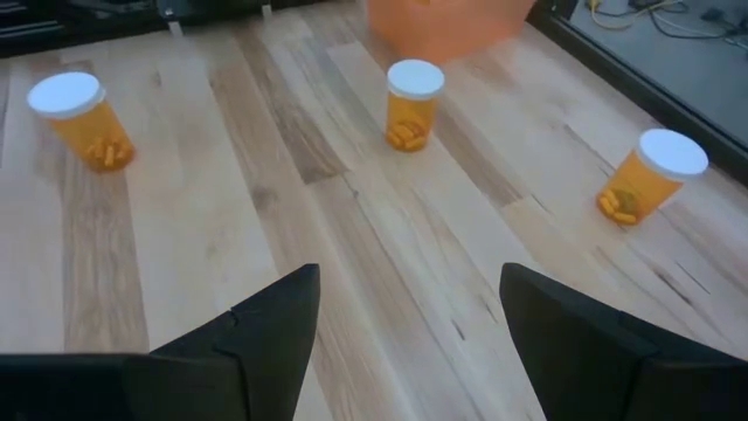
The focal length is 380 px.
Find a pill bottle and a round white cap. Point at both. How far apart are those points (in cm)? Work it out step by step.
Pill bottle: pixel (66, 98), depth ≈ 26.3 cm
Round white cap: pixel (671, 153), depth ≈ 26.2 cm
Gap in the image plane ≈ 42.9 cm
Depth gap = 26.3 - 26.2 = 0.1 cm
Total distance = √(gap in the image plane² + depth gap²) = √(42.9² + 0.1²) = 42.9 cm
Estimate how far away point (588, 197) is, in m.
0.322
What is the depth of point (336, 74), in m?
0.408
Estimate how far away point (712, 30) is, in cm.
238.0
